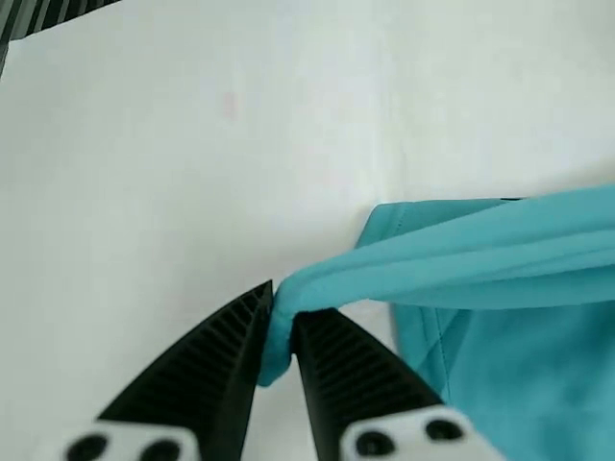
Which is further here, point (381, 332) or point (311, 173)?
point (311, 173)

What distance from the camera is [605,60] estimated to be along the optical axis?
0.770ft

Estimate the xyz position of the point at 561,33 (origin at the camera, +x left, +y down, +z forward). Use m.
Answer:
(-0.146, -0.113, 0.249)

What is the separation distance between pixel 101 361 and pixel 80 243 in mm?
96

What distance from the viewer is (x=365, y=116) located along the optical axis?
0.273 metres

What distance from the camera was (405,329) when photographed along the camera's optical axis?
22.1cm

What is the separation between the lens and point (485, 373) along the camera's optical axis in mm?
203

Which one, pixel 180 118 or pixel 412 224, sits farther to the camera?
pixel 180 118

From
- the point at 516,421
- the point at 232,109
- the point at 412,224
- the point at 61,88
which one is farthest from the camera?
the point at 61,88

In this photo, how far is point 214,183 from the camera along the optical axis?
29.9 centimetres

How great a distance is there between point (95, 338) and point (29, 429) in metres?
0.079

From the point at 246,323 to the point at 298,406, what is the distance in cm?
13.2

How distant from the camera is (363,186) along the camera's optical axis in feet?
0.842

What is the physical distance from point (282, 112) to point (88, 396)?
22.8cm

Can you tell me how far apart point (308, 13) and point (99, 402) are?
12.06 inches

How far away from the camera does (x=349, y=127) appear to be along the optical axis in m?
0.274

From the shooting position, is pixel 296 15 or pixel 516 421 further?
pixel 296 15

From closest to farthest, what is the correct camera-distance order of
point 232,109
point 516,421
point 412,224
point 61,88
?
point 516,421 → point 412,224 → point 232,109 → point 61,88

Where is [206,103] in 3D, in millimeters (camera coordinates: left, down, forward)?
(76, -96, 329)

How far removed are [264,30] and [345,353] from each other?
29.6 centimetres

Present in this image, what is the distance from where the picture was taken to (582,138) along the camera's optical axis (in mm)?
224

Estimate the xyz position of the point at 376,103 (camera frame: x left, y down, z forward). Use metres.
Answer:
(-0.044, -0.080, 0.274)

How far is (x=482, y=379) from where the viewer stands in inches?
7.97
